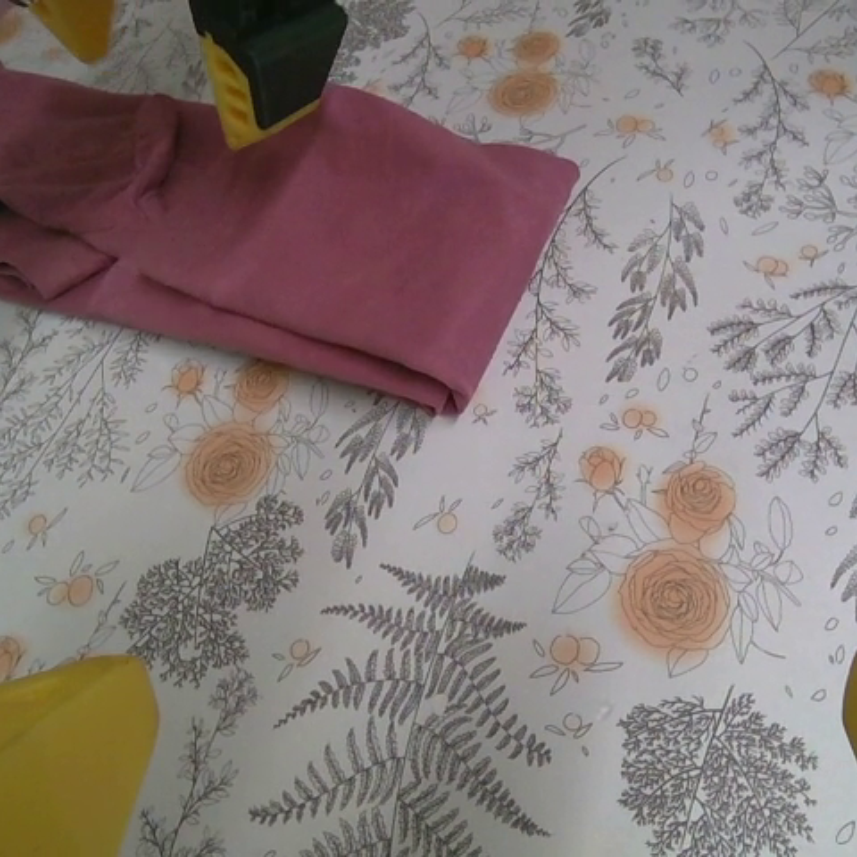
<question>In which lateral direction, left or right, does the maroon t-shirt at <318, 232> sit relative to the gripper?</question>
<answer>left</answer>
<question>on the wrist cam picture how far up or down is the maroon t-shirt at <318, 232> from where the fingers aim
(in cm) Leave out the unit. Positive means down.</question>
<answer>-0.8</answer>
